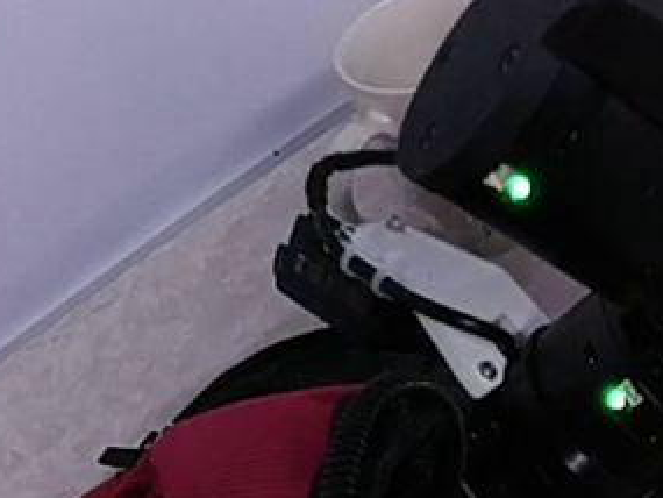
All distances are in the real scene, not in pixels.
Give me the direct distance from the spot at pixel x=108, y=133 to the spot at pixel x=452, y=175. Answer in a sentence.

The spot at pixel x=108, y=133 and the spot at pixel x=452, y=175 are 16.9 inches apart.

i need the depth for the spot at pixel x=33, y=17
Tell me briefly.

The spot at pixel x=33, y=17 sits 19.1 inches from the camera.

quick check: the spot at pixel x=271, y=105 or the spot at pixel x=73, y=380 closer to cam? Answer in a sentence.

Looking at the spot at pixel x=271, y=105 and the spot at pixel x=73, y=380, the camera sits closer to the spot at pixel x=73, y=380.

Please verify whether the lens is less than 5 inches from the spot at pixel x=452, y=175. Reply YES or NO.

NO

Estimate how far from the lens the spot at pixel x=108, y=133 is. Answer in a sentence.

The photo places the spot at pixel x=108, y=133 at a depth of 21.8 inches.

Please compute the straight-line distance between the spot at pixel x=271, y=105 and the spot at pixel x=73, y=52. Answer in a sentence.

A straight line from the spot at pixel x=271, y=105 to the spot at pixel x=73, y=52 would be 6.3 inches long.

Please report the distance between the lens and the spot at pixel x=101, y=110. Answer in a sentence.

Looking through the camera, the spot at pixel x=101, y=110 is about 21.4 inches away.

